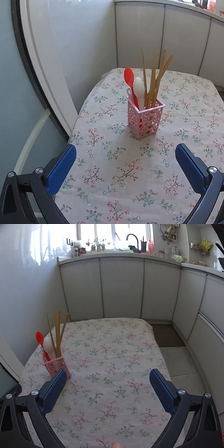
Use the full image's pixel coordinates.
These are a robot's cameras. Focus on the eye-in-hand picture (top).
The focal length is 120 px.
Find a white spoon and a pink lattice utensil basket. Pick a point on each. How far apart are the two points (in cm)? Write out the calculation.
White spoon: at (138, 88), depth ≈ 30.0 cm
Pink lattice utensil basket: at (145, 121), depth ≈ 29.7 cm
Difference in the image plane ≈ 8.4 cm
Depth difference = 30.0 - 29.7 = 0.3 cm
Straight-line distance = √(difference in the image plane² + depth difference²) = √(8.4² + 0.3²) = 8.4 cm
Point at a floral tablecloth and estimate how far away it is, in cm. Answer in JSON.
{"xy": [193, 109], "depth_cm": 41.9}
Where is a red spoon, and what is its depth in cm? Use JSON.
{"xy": [129, 76], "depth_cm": 29.3}
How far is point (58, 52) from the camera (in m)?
0.36
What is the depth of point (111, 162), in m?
0.29
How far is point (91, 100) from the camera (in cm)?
41.9
